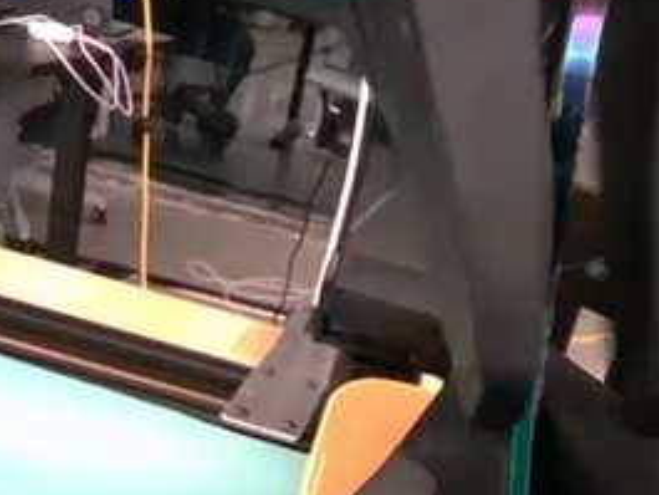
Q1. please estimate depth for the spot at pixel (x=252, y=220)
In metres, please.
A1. 3.08 metres.

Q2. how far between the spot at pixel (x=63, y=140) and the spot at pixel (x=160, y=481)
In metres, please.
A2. 1.80 metres.

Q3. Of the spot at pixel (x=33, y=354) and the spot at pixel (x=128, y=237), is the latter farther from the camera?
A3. Yes.

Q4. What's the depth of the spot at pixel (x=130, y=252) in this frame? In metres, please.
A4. 2.62 metres.

